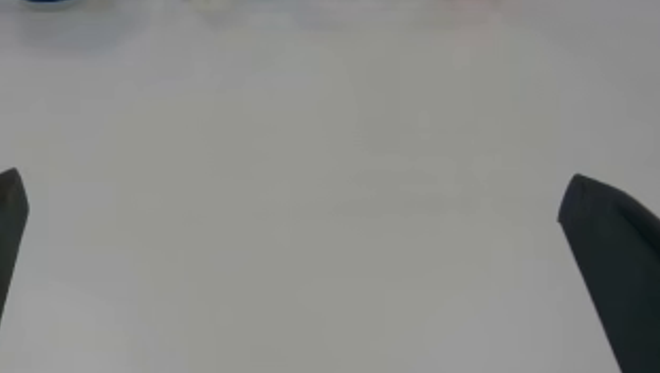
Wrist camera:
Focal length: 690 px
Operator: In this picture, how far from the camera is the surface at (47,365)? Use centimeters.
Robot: roughly 24.9 cm
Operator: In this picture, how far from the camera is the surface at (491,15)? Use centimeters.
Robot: roughly 49.8 cm
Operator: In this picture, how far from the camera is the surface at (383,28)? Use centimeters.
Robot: roughly 47.4 cm
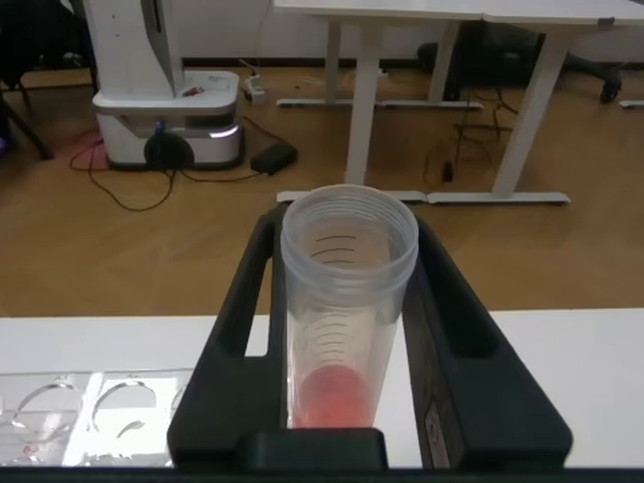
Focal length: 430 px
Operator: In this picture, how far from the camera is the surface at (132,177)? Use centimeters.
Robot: roughly 177.5 cm
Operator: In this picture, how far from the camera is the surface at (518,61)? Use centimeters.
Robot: roughly 274.3 cm
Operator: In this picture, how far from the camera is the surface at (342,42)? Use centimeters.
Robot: roughly 295.7 cm
